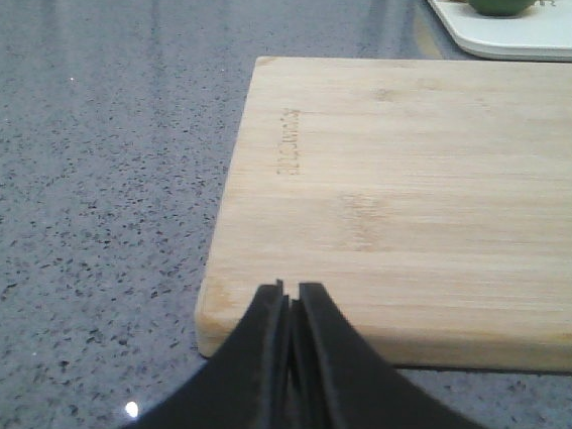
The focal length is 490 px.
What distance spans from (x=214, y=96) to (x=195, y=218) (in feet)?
0.434

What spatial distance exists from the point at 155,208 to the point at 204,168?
0.038 metres

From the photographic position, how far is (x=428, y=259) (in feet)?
0.552

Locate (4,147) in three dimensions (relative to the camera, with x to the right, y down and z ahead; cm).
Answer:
(-14.7, -3.5, 26.1)

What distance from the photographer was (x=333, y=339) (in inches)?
3.60

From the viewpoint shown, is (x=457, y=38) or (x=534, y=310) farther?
(x=457, y=38)

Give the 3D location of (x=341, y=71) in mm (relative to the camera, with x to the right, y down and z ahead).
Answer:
(35, -91, 313)

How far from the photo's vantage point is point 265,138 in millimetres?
237

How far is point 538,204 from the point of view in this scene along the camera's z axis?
0.644ft

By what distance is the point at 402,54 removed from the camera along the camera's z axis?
15.49 inches

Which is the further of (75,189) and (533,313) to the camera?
(75,189)

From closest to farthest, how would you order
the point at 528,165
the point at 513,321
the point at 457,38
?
the point at 513,321
the point at 528,165
the point at 457,38

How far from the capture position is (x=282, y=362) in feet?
0.324

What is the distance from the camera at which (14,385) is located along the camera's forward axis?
0.483 feet

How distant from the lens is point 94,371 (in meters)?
0.151

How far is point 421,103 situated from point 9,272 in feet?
0.706

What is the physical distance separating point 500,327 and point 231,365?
0.316 feet

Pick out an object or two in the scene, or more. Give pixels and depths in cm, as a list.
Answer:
- board (420,193): 20.1 cm
